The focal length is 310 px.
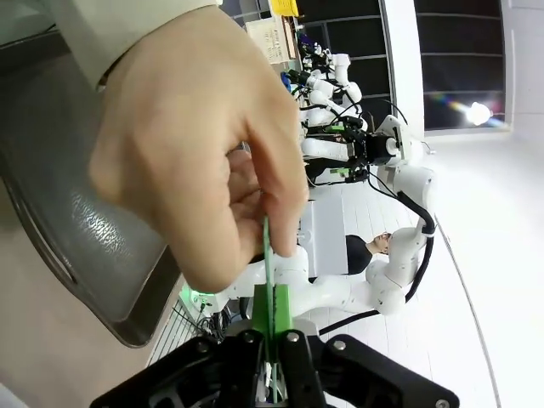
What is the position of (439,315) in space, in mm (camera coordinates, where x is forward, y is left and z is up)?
(2482, -1576, -1022)

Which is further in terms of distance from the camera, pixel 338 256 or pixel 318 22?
pixel 318 22

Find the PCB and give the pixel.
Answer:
[269, 286]

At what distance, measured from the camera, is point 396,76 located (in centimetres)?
464.8

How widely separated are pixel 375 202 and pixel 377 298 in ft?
10.658

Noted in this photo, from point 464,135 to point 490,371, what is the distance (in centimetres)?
420.3

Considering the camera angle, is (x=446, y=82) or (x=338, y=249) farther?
(x=446, y=82)

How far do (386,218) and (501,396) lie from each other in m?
2.544

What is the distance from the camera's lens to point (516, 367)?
5.765ft

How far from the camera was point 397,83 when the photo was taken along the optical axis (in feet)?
15.463

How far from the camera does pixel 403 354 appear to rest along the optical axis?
2.326m

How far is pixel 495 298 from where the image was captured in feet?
7.780

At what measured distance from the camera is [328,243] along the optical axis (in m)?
2.233

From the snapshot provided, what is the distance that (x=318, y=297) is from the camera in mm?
915

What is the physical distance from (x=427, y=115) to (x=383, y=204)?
2292 millimetres

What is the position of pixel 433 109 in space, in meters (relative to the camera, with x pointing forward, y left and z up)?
(4.778, -2.855, 1.756)

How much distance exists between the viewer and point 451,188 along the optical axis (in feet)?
12.421
